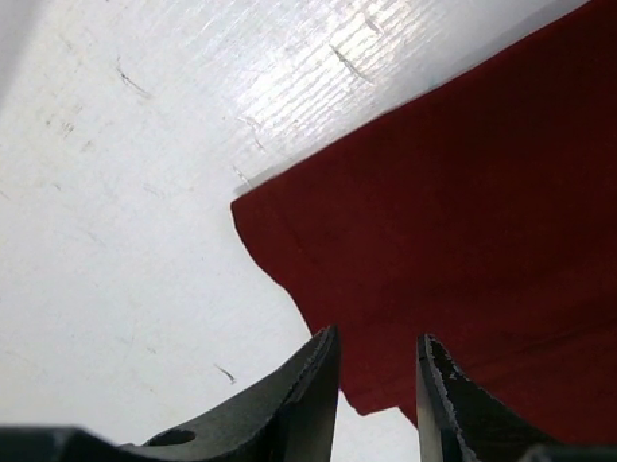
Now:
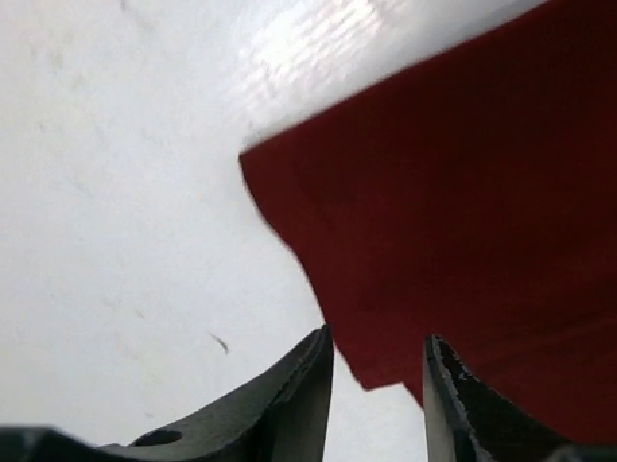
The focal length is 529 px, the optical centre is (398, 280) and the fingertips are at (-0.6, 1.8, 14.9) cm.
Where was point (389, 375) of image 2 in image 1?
[384, 399]
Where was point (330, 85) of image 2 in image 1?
[311, 136]
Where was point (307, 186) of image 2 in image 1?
[294, 228]
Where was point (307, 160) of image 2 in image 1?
[293, 205]
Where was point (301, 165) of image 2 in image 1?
[287, 209]
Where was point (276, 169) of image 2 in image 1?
[265, 214]
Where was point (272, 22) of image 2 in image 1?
[255, 83]
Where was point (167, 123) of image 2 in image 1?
[167, 177]
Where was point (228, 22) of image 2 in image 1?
[215, 86]
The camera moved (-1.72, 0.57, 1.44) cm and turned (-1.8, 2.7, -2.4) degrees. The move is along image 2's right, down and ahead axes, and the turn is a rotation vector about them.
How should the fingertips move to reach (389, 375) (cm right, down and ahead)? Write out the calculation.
In image 1: (384, 399)
Lens distortion: small
Corrected for the turn = (384, 399) rotated by (1.8, -2.7, 2.4) degrees = (355, 381)
Disparity in x = 355 - 389 = -34 px
Pixels from centre = 355 - 398 = -43 px
Depth = (focal length * move right - pixels from centre * move ahead) / disparity = (529 * (-1.72) - (-43) * 1.44) / (-34) = (-909.88 - (-61.92)) / (-34) = -847.96 / (-34) = 24.9 cm
Right of the camera = (x - centre x) * depth / focal length = (389 - 398) * 24.9 / 529 = -0.4 cm
Down from the camera = (y - centre y) * depth / focal length = (375 - 280) * 24.9 / 529 = 4.5 cm
From the fingertips = (right, down, depth) - fingertips = (-0.4, 4.5, 24.9) - (-0.6, 1.8, 14.9) = (0.2, 2.7, 10.0) cm
Would the fingertips close on that exact spot? no
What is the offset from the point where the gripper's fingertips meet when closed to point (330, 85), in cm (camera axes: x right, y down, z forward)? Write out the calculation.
In image 1: (311, 136)
Lens distortion: small
Corrected for the turn = (311, 136) rotated by (1.8, -2.7, 2.4) degrees = (291, 113)
Disparity in x = 291 - 330 = -39 px
Pixels from centre = 291 - 398 = -107 px
Depth = (focal length * move right - pixels from centre * move ahead) / disparity = (529 * (-1.72) - (-107) * 1.44) / (-39) = (-909.88 - (-154.08)) / (-39) = -755.8 / (-39) = 19.4 cm
Right of the camera = (x - centre x) * depth / focal length = (330 - 398) * 19.4 / 529 = -2.5 cm
Down from the camera = (y - centre y) * depth / focal length = (85 - 280) * 19.4 / 529 = -7.2 cm
From the fingertips = (right, down, depth) - fingertips = (-2.5, -7.2, 19.4) - (-0.6, 1.8, 14.9) = (-1.9, -9.0, 4.5) cm
Would the fingertips close on that exact spot? no
